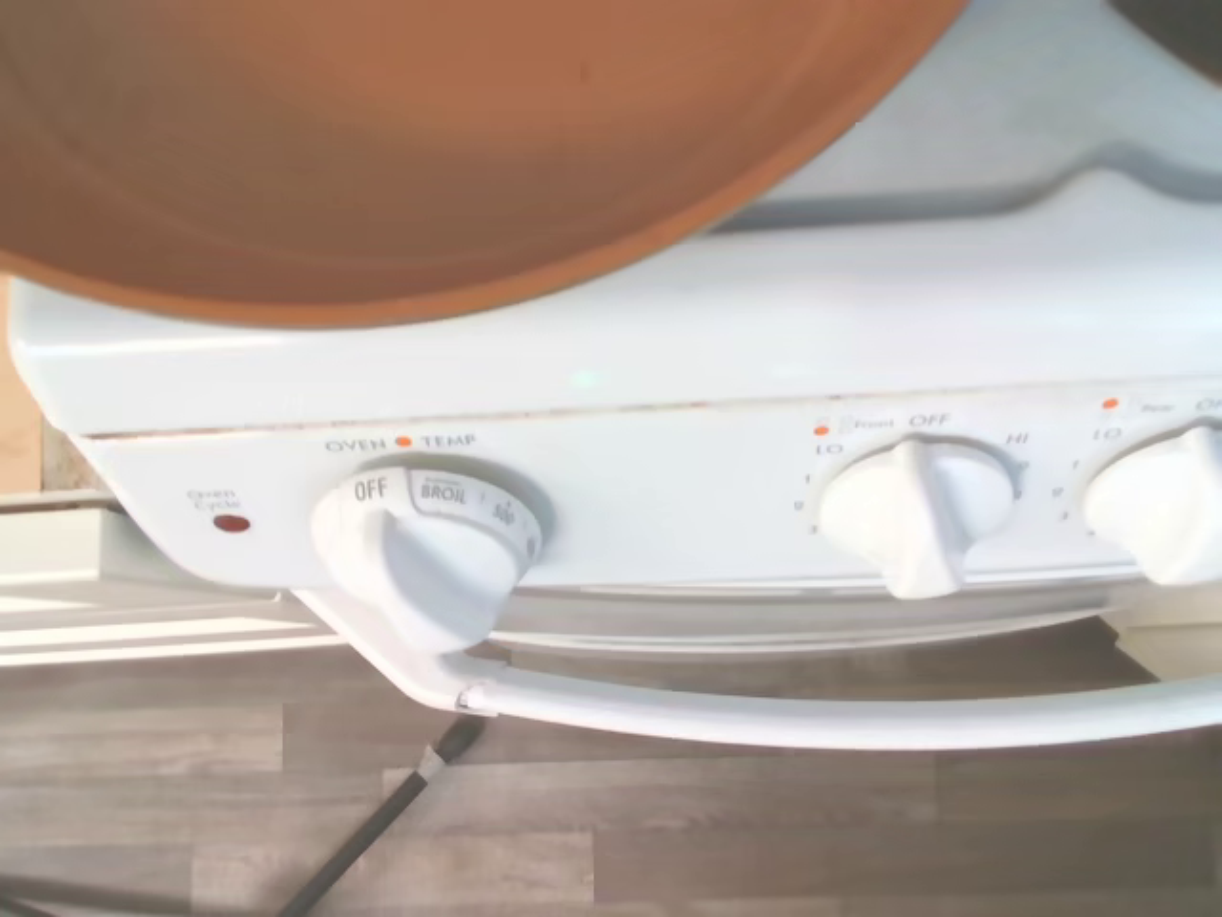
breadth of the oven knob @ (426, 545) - 5.5 cm.
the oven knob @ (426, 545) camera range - 29.2 cm.
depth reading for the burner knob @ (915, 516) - 28.4 cm.
